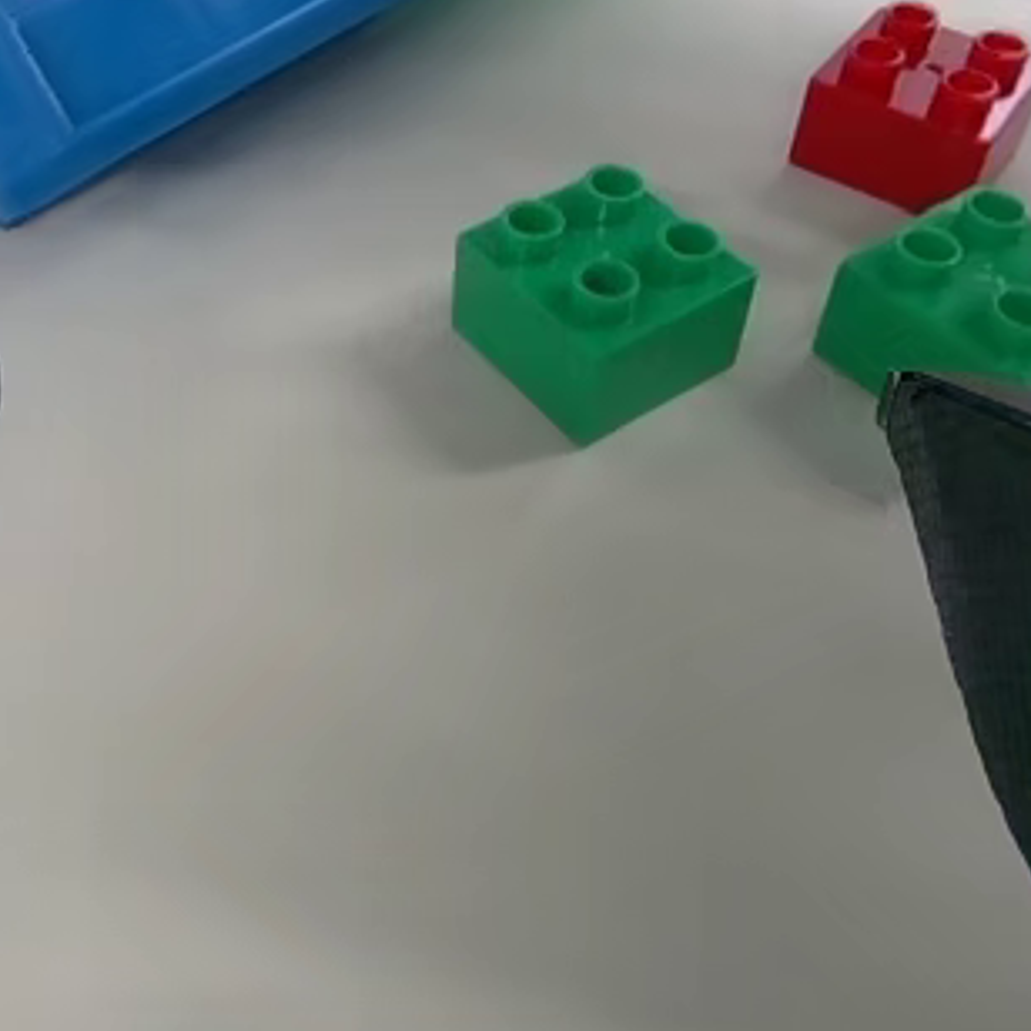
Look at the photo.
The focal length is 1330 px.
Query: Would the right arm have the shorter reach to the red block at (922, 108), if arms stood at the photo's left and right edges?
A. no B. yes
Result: B
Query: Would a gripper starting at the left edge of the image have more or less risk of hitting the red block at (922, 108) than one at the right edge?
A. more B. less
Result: B
